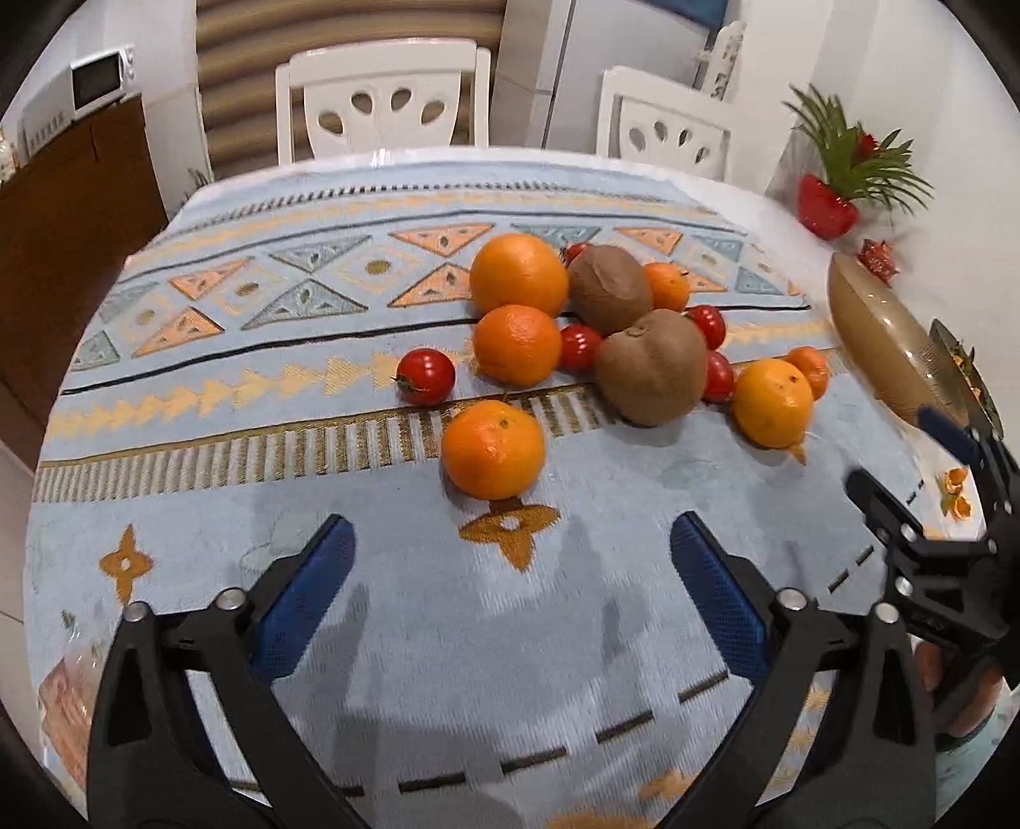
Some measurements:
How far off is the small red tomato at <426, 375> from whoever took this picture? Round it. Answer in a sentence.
The camera is separated from the small red tomato at <426, 375> by 7 inches.
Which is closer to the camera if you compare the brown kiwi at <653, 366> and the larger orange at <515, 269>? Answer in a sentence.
The brown kiwi at <653, 366> and the larger orange at <515, 269> differ in depth, and the closer of them is the brown kiwi.
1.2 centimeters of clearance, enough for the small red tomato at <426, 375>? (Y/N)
N
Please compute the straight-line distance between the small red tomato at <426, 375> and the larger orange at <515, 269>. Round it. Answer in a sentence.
The distance of the small red tomato at <426, 375> from the larger orange at <515, 269> is about 3 inches.
